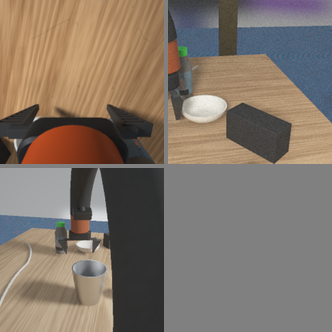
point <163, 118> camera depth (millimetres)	190
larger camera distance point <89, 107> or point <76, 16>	point <89, 107>
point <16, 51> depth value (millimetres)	148
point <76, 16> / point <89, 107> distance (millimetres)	122
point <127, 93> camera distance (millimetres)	174
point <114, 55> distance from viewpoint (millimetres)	157
